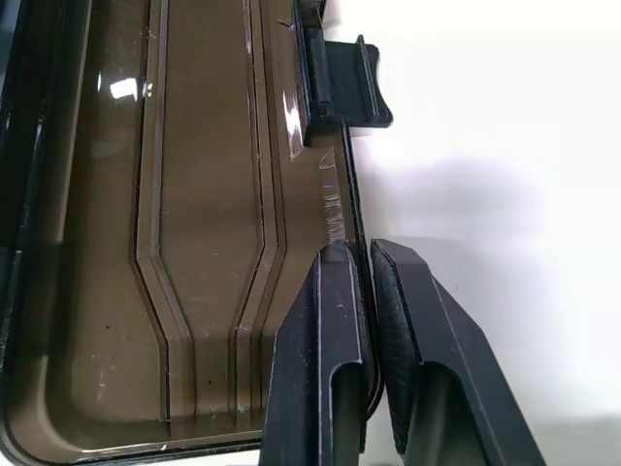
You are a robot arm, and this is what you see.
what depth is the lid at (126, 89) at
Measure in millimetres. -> 122 mm
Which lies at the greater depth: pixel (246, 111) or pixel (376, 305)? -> pixel (246, 111)
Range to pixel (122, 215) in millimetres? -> 107 mm
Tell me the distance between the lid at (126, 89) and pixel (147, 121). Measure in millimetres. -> 15 mm
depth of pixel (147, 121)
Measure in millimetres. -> 118 mm
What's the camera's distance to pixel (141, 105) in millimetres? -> 120 mm
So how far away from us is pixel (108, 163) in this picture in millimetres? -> 112 mm
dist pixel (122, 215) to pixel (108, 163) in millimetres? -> 18 mm
